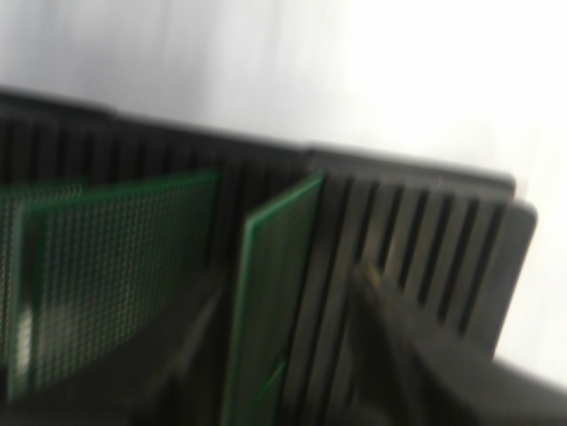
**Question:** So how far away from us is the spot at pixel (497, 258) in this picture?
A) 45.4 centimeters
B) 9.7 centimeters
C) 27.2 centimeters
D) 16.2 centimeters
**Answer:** D)

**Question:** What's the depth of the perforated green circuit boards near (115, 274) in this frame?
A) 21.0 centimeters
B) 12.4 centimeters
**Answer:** B)

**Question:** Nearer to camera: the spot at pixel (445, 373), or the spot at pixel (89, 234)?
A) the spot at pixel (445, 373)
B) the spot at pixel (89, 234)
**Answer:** A)

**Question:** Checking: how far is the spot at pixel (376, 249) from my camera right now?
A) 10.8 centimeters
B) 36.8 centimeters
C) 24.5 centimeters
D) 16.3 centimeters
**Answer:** D)

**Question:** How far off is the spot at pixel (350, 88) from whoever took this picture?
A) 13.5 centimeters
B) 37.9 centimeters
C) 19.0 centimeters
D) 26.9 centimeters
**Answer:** C)

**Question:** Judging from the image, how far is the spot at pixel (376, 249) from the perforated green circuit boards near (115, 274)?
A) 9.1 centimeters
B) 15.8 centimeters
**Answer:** A)

